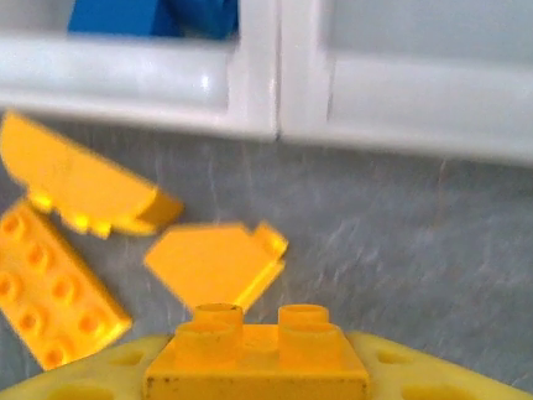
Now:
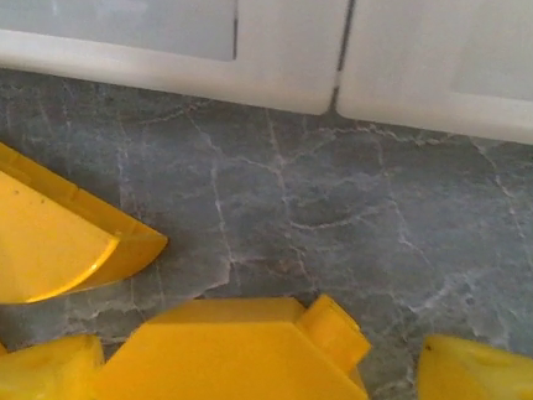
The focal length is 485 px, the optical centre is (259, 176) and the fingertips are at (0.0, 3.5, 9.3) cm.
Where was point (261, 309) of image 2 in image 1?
[227, 226]
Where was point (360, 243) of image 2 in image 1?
[292, 206]
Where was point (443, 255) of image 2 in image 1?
[339, 210]
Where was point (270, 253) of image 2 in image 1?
[241, 212]
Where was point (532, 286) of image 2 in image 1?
[391, 224]
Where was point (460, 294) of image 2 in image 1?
[350, 230]
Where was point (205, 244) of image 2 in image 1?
[205, 208]
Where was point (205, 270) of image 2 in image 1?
[205, 222]
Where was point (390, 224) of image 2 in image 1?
[309, 195]
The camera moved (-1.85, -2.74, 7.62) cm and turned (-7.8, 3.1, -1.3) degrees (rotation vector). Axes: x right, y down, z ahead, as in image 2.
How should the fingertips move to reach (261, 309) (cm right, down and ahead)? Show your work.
Match in image 1: (227, 226)
Lens distortion: small
Without the rotation = (227, 226) rotated by (7.8, -3.1, 1.3) degrees = (200, 159)
Disparity in y = 159 - 309 = -150 px
Pixels from centre = 159 - 176 = -17 px
Depth = (focal length * move down - pixels from centre * move ahead) / disparity = (485 * (-2.74) - (-17) * 7.62) / (-150) = (-1328.9 - (-129.54)) / (-150) = -1199.36 / (-150) = 8.0 cm
Right of the camera = (x - centre x) * depth / focal length = (261 - 259) * 8.0 / 485 = 0.0 cm
Down from the camera = (y - centre y) * depth / focal length = (309 - 176) * 8.0 / 485 = 2.2 cm
Offset = (right, down, depth) - fingertips = (0.0, 2.2, 8.0) - (0.0, 3.5, 9.3) = (0.0, -1.3, -1.3) cm
Would the fingertips close on that exact spot? maybe
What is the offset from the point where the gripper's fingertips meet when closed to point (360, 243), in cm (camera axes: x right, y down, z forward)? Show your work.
Match in image 1: (292, 206)
Lens distortion: small
Without the rotation = (292, 206) rotated by (7.8, -3.1, 1.3) degrees = (266, 140)
Disparity in y = 140 - 243 = -103 px
Pixels from centre = 140 - 176 = -36 px
Depth = (focal length * move down - pixels from centre * move ahead) / disparity = (485 * (-2.74) - (-36) * 7.62) / (-103) = (-1328.9 - (-274.32)) / (-103) = -1054.58 / (-103) = 10.2 cm
Right of the camera = (x - centre x) * depth / focal length = (360 - 259) * 10.2 / 485 = 2.1 cm
Down from the camera = (y - centre y) * depth / focal length = (243 - 176) * 10.2 / 485 = 1.4 cm
Offset = (right, down, depth) - fingertips = (2.1, 1.4, 10.2) - (0.0, 3.5, 9.3) = (2.1, -2.1, 0.9) cm
Would the fingertips close on that exact spot? no
